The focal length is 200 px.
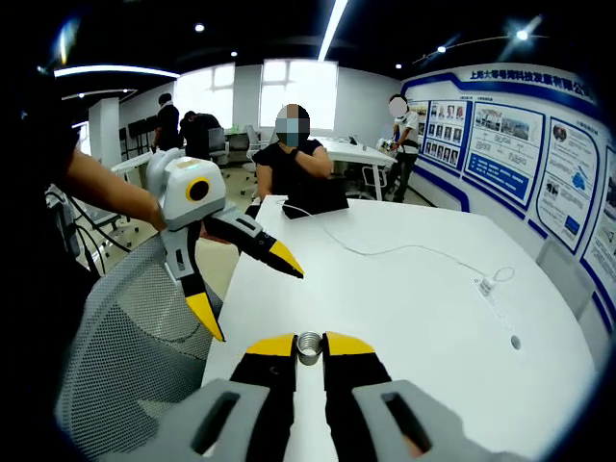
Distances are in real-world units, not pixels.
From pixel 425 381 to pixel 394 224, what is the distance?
49.6 cm

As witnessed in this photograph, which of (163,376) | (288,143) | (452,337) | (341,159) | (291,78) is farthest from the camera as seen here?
(291,78)

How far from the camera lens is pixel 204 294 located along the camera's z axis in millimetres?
162

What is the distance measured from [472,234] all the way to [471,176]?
213.7cm

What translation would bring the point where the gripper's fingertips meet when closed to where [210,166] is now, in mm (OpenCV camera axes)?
(-106, -134, 51)

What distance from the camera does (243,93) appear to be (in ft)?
11.456

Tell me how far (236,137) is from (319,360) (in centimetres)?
453.7

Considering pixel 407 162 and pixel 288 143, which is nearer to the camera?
pixel 288 143

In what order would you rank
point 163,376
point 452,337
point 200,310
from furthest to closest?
point 452,337 > point 163,376 > point 200,310

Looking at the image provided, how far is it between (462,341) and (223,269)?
5.416 feet

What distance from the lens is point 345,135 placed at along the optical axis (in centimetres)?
405.4

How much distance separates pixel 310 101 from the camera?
3.664 meters

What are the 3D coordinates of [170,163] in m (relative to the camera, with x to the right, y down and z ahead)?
(-0.145, -0.078, 0.162)

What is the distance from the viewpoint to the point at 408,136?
2125 millimetres

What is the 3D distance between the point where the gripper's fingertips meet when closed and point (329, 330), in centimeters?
18.9

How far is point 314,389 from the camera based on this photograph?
0.211m

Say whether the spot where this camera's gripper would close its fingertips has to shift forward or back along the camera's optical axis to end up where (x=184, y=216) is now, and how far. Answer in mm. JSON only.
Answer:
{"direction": "forward", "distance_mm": 54}

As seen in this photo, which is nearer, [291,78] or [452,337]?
[452,337]

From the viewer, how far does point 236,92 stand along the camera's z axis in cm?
345.9

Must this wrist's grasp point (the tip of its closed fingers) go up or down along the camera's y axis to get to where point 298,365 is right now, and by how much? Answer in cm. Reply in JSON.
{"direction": "down", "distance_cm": 11.4}

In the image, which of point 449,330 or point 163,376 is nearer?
point 163,376

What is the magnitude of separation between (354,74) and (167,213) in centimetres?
487.9

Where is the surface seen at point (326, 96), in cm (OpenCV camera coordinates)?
(32.9, -305.6, 360.4)

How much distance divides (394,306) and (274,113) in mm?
4595

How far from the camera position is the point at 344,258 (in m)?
0.458

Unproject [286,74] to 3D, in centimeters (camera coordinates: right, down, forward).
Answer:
(-54.6, -354.9, 331.9)

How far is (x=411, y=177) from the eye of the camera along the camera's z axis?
11.853 ft
